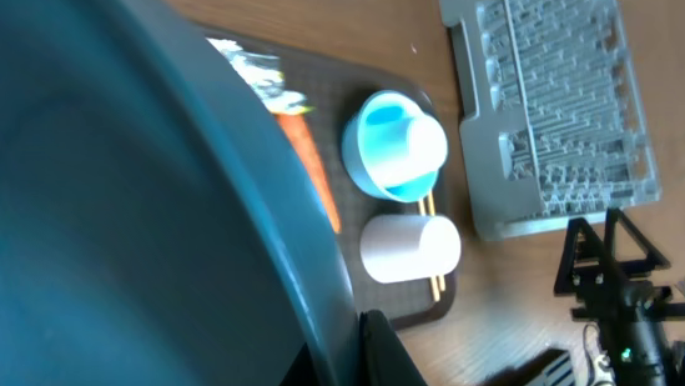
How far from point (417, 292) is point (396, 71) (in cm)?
28.2

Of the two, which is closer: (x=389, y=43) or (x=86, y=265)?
(x=86, y=265)

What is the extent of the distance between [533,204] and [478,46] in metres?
0.23

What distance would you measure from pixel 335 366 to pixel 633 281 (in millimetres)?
404

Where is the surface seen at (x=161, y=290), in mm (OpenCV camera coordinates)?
(-57, 31, 128)

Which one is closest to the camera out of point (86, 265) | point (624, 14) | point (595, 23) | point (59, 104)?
point (59, 104)

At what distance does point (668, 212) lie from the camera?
82.5 centimetres

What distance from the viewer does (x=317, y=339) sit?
6.5cm

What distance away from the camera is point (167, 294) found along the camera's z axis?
0.420ft

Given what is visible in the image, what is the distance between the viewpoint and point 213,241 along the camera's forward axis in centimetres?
11.2

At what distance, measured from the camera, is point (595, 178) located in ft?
2.55

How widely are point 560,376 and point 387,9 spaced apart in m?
0.59

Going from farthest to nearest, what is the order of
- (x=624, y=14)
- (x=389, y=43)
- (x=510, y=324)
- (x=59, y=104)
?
(x=624, y=14) > (x=510, y=324) > (x=389, y=43) > (x=59, y=104)

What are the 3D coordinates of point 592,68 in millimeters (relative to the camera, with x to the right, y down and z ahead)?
(480, -240, 763)

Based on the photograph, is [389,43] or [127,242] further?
[389,43]

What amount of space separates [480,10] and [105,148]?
581 mm

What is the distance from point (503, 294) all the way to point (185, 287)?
55.9 centimetres

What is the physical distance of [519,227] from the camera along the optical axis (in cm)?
58.9

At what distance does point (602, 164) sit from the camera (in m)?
0.80

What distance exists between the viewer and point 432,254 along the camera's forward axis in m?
0.39

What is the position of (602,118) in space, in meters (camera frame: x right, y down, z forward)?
(0.524, -0.151, 0.802)

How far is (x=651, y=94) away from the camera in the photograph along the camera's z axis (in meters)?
0.83

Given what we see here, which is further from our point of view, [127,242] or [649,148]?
[649,148]
